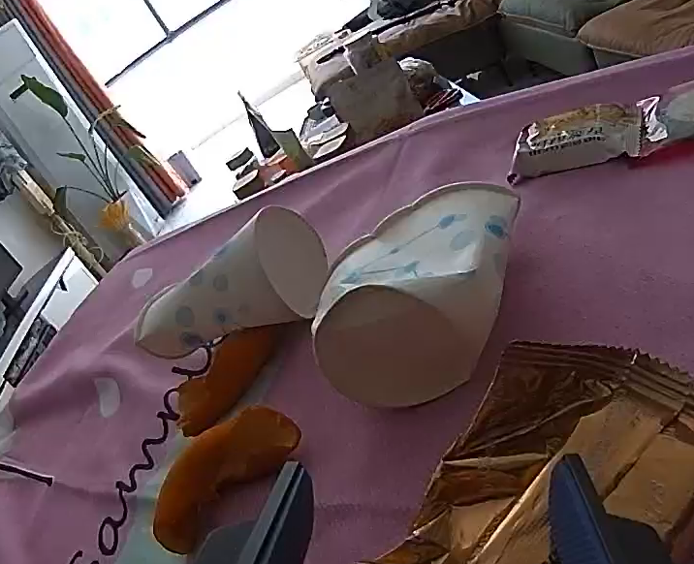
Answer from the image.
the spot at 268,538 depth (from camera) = 0.09 m
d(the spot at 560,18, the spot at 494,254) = 1.73 m
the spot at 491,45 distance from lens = 2.28 m
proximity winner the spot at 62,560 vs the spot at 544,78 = the spot at 62,560
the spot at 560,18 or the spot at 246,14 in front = the spot at 560,18
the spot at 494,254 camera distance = 0.19 m
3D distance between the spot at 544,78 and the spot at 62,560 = 2.25 m
